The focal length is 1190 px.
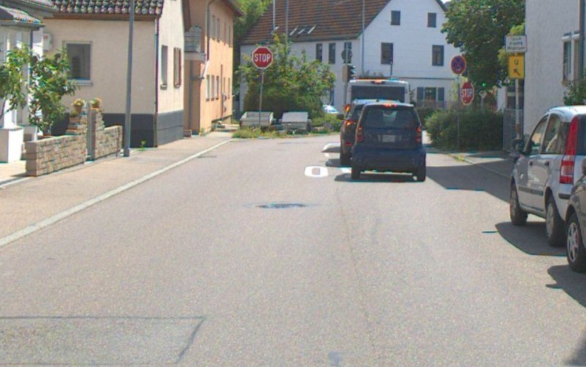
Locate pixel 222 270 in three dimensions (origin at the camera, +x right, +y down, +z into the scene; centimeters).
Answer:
(-64, 76, 1107)

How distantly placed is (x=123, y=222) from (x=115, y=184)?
6.71 meters

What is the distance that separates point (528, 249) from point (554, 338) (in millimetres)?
4913

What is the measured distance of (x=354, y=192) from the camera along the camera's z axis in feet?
67.3

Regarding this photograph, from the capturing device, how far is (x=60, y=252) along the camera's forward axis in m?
12.3

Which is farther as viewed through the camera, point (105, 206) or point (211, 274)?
point (105, 206)

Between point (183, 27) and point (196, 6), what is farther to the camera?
point (196, 6)

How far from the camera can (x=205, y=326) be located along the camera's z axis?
27.3 ft

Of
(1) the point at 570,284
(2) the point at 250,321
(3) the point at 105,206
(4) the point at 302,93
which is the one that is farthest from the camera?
(4) the point at 302,93

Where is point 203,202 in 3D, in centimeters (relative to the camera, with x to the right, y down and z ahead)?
(-137, 27, 1845)

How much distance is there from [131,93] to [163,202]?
18932 millimetres

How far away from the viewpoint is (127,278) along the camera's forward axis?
10.6 meters

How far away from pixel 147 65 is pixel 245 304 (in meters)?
28.6

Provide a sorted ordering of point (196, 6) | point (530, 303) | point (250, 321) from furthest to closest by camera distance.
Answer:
point (196, 6), point (530, 303), point (250, 321)

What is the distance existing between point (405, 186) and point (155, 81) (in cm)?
1651

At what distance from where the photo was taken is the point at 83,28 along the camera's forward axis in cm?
3700

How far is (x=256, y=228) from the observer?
14518mm

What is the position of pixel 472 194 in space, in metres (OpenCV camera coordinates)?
(3.14, 0.18, 20.74)

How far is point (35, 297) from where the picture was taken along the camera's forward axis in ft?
31.0

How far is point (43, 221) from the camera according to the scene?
50.2ft

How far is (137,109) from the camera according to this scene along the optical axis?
37143mm

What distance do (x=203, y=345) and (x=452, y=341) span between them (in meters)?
1.62

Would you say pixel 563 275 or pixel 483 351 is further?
pixel 563 275
